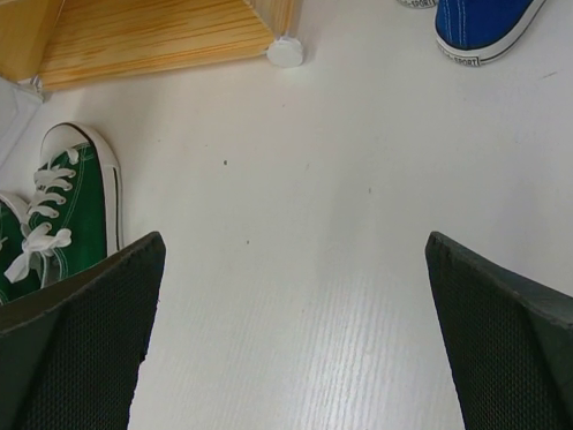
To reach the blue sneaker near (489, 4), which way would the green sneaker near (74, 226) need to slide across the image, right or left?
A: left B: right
B
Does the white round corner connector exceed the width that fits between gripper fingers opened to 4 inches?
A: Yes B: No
B
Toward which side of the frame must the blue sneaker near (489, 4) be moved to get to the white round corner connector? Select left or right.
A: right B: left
B
